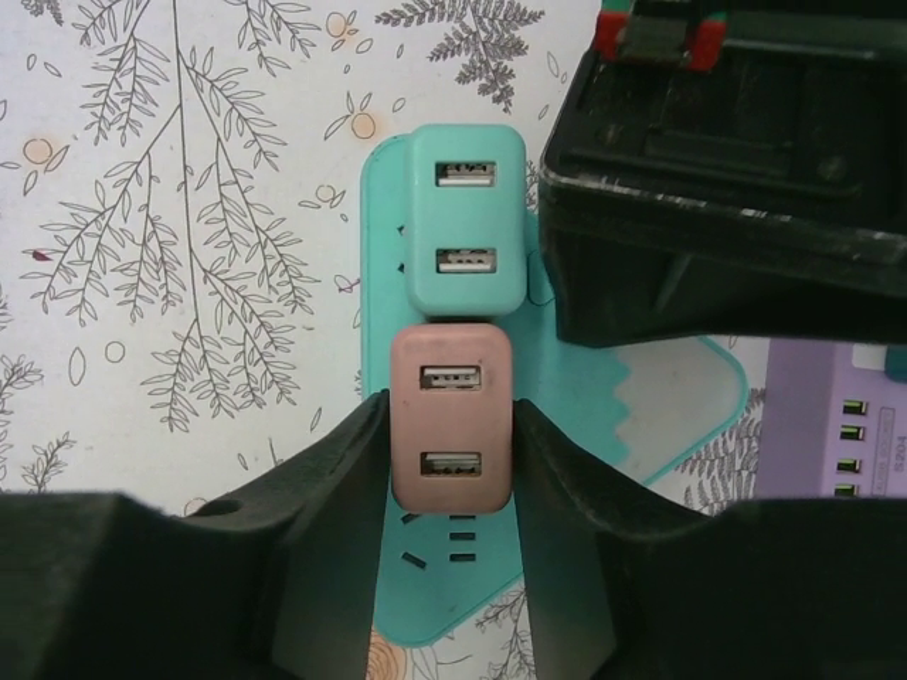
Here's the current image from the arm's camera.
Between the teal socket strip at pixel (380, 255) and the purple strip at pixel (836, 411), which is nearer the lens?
The teal socket strip, by the look of it.

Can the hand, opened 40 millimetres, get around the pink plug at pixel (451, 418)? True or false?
true

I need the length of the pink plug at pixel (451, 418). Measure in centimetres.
Around 4.0 centimetres, longest side.

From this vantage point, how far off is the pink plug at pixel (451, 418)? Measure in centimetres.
The camera is 11.5 centimetres from the pink plug at pixel (451, 418).

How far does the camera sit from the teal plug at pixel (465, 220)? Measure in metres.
It's 0.115 metres away.

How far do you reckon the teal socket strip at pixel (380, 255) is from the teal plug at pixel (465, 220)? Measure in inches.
The distance is about 2.3 inches.

